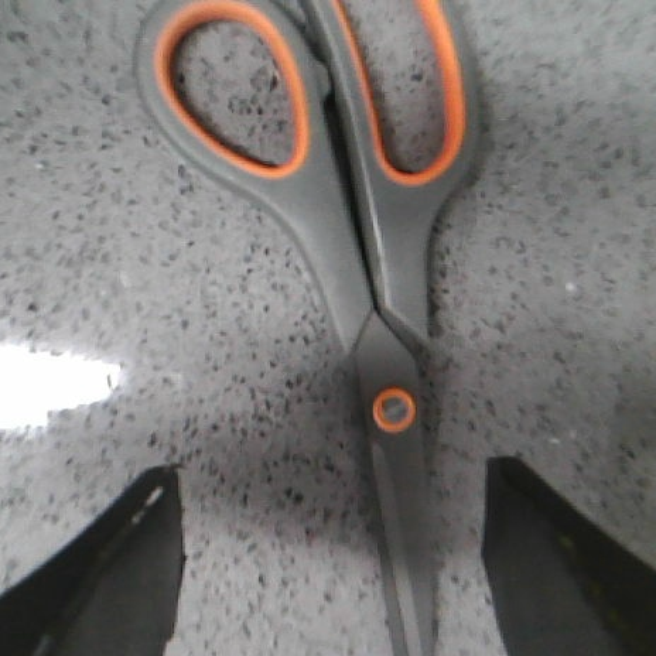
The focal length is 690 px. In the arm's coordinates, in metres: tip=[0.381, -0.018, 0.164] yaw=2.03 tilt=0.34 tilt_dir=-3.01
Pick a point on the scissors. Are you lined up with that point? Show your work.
Scissors: at (379, 205)
Spot straight below the gripper: (307, 438)
Error right in the image ~ 0.018 m
Error up in the image ~ 0.058 m
Image right, in the arm's axes = (cos(yaw), sin(yaw)) = (cos(2.03), sin(2.03)) = (-0.443, 0.896)
Image up, in the arm's axes = (-sin(yaw), cos(yaw)) = (-0.896, -0.443)
Move = error right * image right + error up * image up = 0.018 * (-0.443, 0.896) + 0.058 * (-0.896, -0.443) = (-0.060, -0.010) m
Goal = tip + move = (0.381, -0.018) + (-0.060, -0.010) = (0.321, -0.028) m
Length of the move = sqrt((-0.060)**2 + (-0.010)**2) = 0.061 m
Lined up (within 0.02 m)? 0.061 >= 0.02, so no
